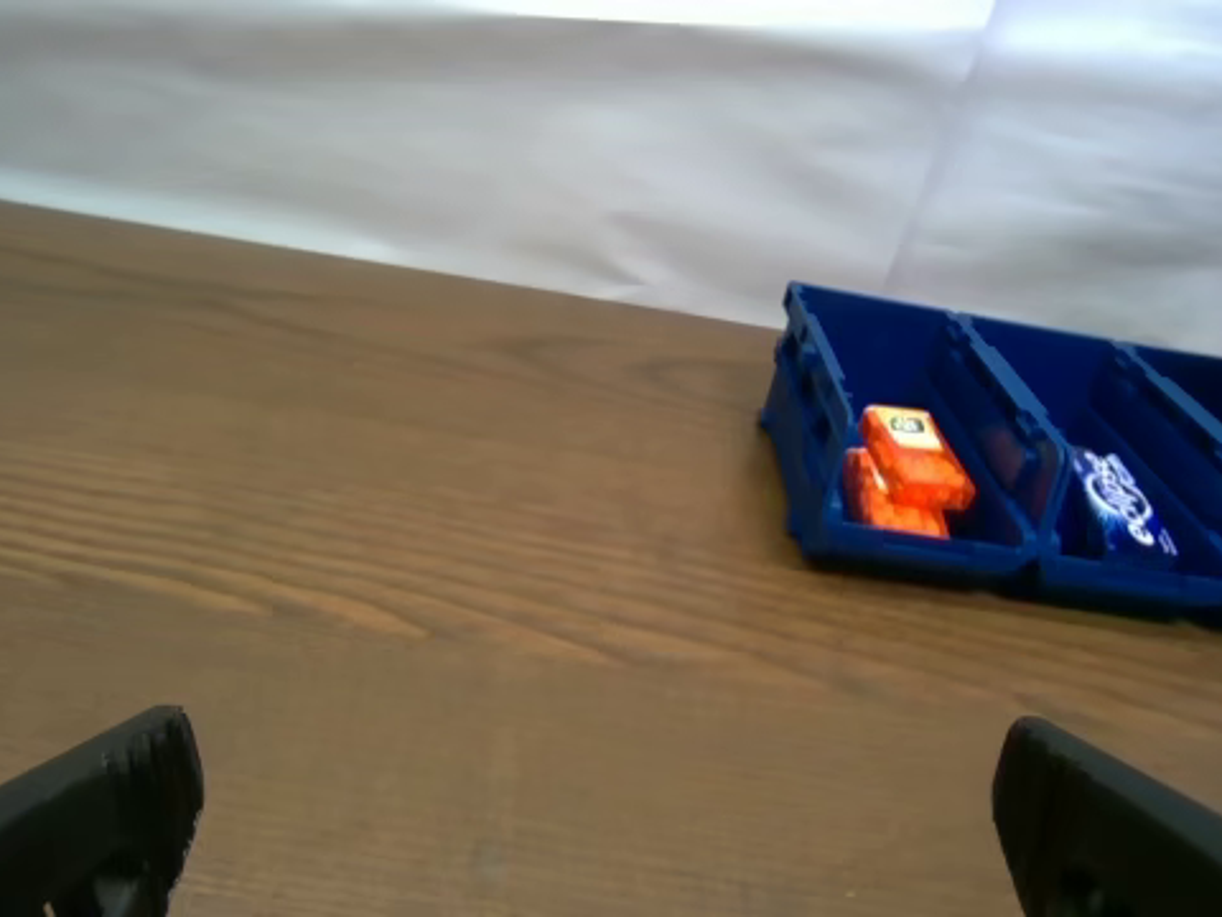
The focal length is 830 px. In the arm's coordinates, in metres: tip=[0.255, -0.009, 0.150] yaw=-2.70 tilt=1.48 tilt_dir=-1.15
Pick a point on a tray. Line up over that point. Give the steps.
Tray: at (1210, 592)
Where the gripper would land: below the picture
Error right in the picture ≈ 0.294 m
Error up in the picture ≈ 0.234 m
Picture right, in the arm's axes = (cos(yaw), sin(yaw)) = (cos(-2.70), sin(-2.70)) = (-0.904, -0.427)
Picture up, in the arm's axes = (-sin(yaw), cos(yaw)) = (0.427, -0.904)
Move = error right * picture right + error up * picture up = 0.294 * (-0.904, -0.427) + 0.234 * (0.427, -0.904) = (-0.166, -0.337) m
Goal = tip + move = (0.255, -0.009) + (-0.166, -0.337) = (0.089, -0.346) m
Distance to move = sqrt((-0.166)^2 + (-0.337)^2) = 0.376 m
Lined up before moving (within 0.02 m)? 0.376 >= 0.02, so no
